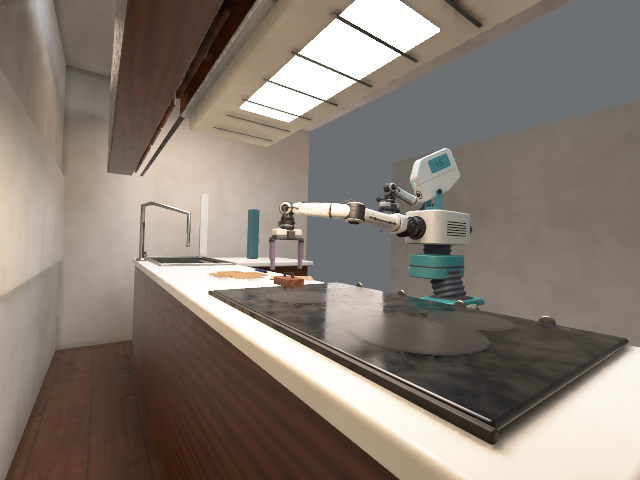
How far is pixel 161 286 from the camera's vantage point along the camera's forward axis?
149.5 centimetres

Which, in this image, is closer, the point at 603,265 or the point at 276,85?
the point at 276,85

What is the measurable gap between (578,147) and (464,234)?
11.485ft

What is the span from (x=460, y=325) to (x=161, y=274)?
150.4 centimetres

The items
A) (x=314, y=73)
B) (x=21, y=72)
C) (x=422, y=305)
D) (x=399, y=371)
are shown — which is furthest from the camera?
(x=21, y=72)

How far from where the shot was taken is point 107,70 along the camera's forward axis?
3.072 metres

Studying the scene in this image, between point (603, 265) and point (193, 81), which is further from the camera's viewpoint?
point (603, 265)

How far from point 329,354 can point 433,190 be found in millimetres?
1312

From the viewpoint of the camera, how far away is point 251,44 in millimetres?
783

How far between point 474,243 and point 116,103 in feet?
15.921

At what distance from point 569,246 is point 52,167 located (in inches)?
202.31

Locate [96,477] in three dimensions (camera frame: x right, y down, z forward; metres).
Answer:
(-1.013, 1.077, 1.413)

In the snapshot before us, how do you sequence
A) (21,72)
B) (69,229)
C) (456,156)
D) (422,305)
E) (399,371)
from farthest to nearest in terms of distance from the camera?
(456,156), (69,229), (21,72), (422,305), (399,371)

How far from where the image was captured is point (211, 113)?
115.5cm

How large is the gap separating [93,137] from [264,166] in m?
1.861

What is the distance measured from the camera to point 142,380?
6.989 ft

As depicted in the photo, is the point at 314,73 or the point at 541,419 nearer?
the point at 541,419

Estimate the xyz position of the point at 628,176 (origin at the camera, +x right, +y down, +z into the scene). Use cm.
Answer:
(342.2, -70.4, 345.7)

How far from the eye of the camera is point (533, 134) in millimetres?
4232

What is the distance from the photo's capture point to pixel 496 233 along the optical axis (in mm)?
4589

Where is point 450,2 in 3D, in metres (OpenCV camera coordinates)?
(0.246, -0.448, 0.588)

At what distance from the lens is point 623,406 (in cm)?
38.7

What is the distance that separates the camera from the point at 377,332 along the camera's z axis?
2.025ft
